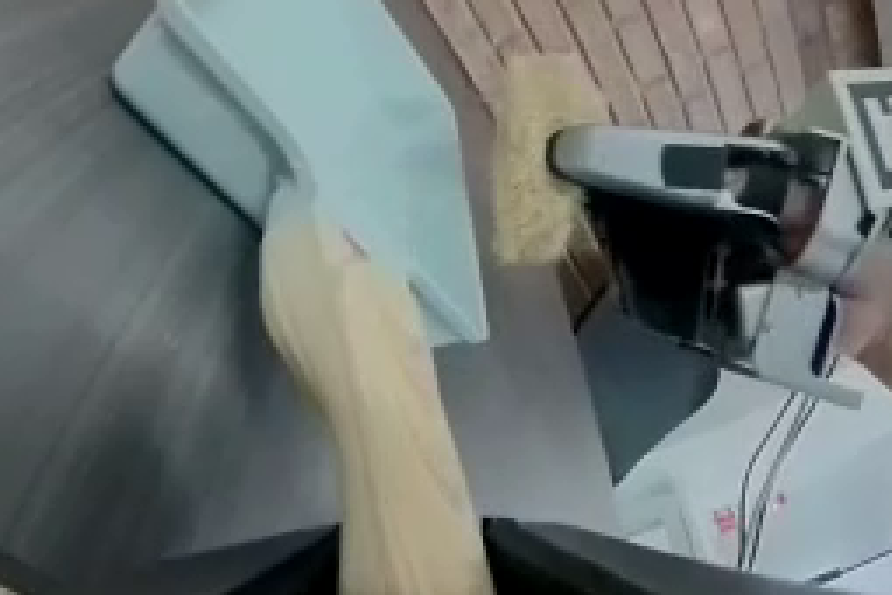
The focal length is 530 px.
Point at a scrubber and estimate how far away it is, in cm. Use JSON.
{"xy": [533, 155], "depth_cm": 23.5}
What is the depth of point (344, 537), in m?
0.088
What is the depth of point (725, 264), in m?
0.237
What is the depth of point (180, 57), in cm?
12.2
